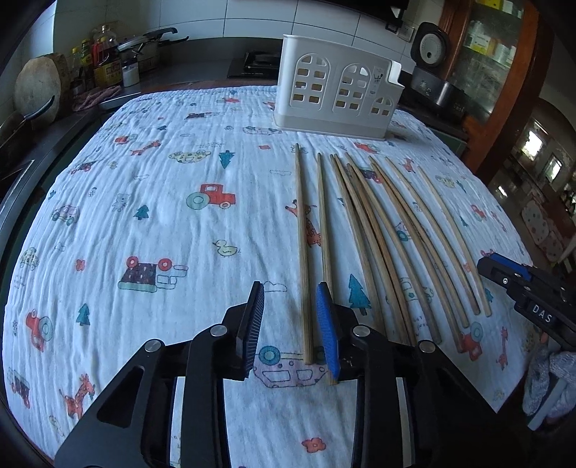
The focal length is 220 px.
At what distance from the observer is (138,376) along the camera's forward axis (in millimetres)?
49

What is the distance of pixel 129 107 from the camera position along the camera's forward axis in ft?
1.07

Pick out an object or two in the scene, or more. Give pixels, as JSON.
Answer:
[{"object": "round wooden chopping block", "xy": [37, 84]}, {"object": "lidded pot", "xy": [144, 45]}]

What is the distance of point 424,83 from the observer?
740 millimetres

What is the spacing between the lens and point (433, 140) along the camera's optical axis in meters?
0.43

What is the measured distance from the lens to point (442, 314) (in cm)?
15.0

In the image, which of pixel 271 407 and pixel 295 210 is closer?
pixel 271 407

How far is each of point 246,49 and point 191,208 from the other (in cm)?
104.5

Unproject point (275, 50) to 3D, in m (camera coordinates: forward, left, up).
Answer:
(0.806, 0.074, 0.878)

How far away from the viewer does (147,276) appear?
13.6 cm

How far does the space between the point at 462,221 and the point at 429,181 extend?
7.5 cm

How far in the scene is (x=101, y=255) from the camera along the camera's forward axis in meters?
0.14

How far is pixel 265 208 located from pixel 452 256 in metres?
0.20

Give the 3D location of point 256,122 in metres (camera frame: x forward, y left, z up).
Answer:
(0.306, 0.051, 0.168)

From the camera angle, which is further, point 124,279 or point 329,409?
point 124,279

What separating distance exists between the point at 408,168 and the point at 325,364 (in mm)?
284

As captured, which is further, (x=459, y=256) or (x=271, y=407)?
(x=459, y=256)

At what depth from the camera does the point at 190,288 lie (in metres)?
0.14
